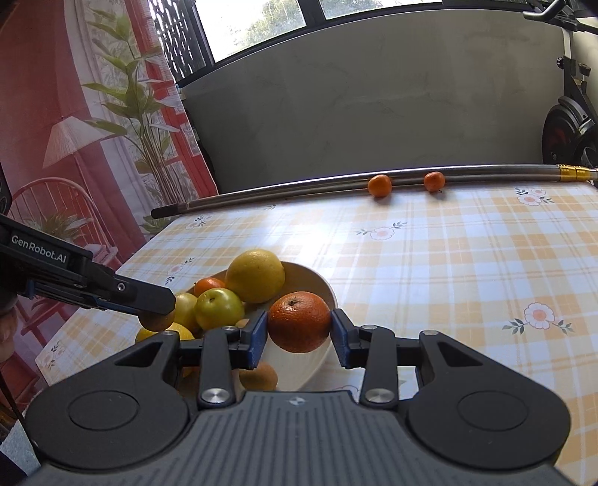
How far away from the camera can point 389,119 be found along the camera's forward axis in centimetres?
120.4

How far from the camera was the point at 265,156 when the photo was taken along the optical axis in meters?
1.576

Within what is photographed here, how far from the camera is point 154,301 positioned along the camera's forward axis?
5.91 inches

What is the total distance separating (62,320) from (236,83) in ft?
4.689

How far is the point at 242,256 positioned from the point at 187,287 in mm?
142

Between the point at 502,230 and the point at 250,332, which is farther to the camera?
the point at 502,230

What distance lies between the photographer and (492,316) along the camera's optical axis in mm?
183

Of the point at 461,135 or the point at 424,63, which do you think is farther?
the point at 461,135

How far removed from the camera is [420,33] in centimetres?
89.3

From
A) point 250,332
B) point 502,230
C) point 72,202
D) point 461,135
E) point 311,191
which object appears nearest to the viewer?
point 250,332

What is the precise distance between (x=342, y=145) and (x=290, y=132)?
0.976 feet

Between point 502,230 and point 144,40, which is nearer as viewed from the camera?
point 502,230

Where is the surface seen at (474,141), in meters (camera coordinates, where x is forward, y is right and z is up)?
(1.087, 0.863, 0.520)

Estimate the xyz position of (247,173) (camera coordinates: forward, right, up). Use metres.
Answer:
(1.683, -0.308, 0.470)

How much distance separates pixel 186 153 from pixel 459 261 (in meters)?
1.011

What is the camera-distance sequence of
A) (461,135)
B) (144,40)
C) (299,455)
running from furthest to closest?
(461,135)
(144,40)
(299,455)

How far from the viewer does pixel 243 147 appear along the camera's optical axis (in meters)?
1.585

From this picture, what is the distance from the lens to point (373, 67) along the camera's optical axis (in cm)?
107.8

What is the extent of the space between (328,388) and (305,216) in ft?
0.966

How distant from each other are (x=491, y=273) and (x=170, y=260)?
18.36 inches

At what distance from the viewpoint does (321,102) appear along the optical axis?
1.279 metres

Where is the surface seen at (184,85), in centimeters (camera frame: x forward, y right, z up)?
(151.9, -74.8, 108.3)

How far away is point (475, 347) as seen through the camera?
168 mm
